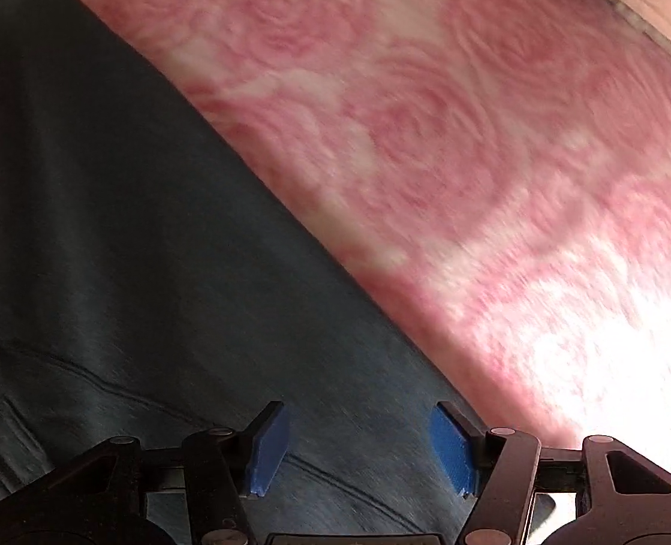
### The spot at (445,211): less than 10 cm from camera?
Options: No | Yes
No

